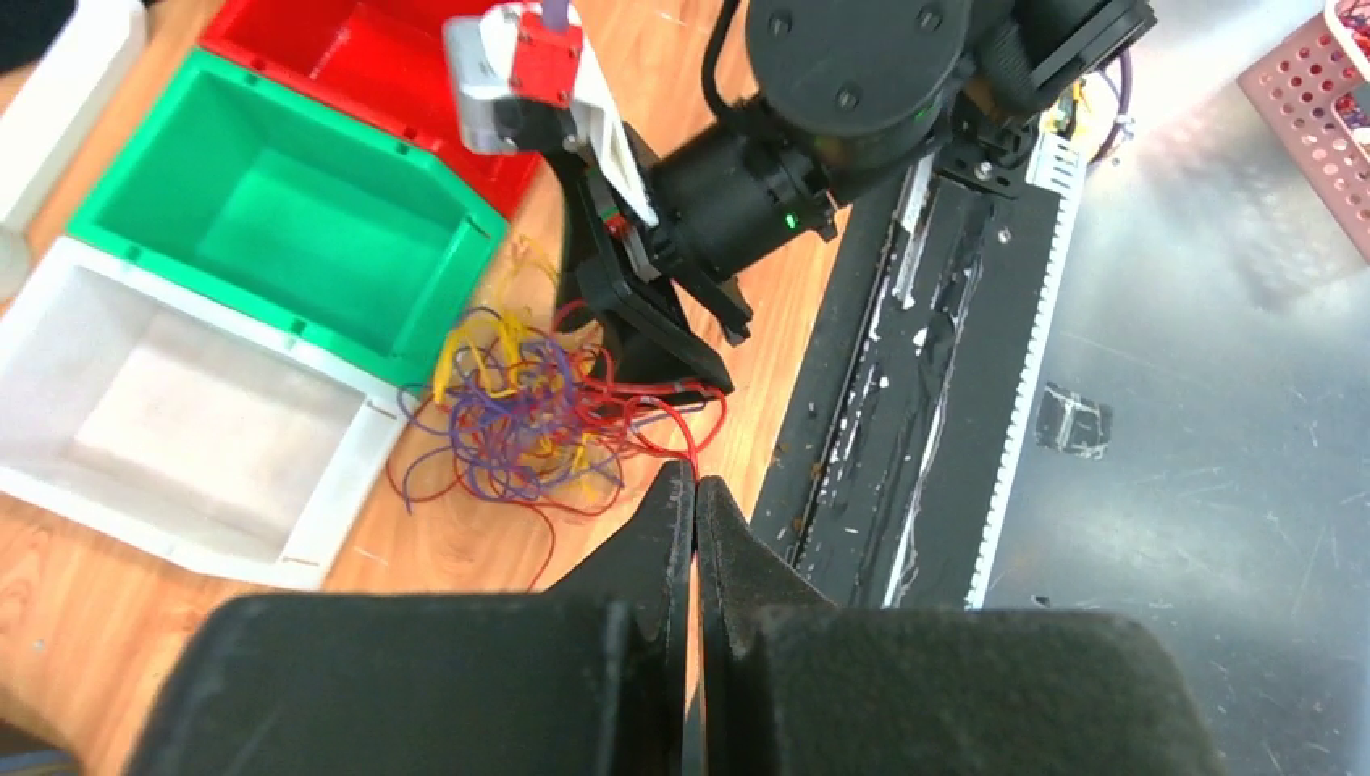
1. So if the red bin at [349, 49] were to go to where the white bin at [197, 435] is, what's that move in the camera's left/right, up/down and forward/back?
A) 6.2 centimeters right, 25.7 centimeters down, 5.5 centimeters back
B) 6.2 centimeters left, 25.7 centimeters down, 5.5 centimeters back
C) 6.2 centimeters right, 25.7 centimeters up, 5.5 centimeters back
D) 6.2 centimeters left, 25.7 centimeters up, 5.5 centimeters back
B
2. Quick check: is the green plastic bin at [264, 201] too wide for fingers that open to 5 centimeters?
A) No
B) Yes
B
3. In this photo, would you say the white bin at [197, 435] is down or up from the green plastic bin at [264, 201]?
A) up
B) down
B
